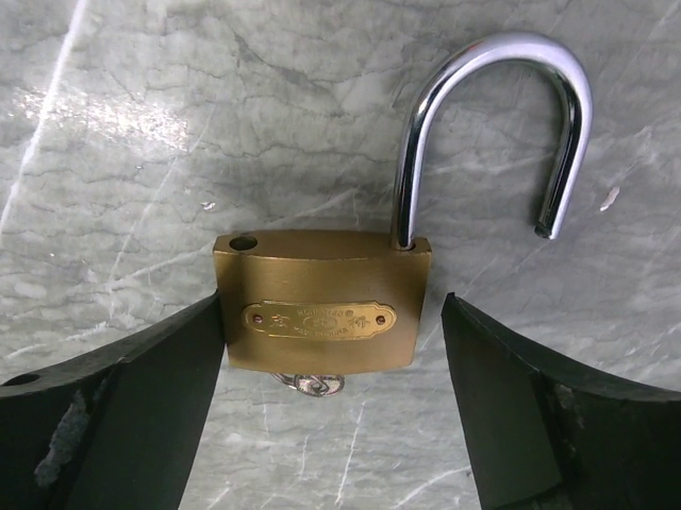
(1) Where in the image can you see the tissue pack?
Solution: I can't find the tissue pack in this picture.
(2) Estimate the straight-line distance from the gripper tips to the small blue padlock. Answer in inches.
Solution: I can't see the small blue padlock here.
(3) how far away is the key from the camera in this shot
Answer in inches.
Solution: Roughly 6.5 inches.
(4) Give the pixel coordinates of the brass padlock.
Solution: (319,308)
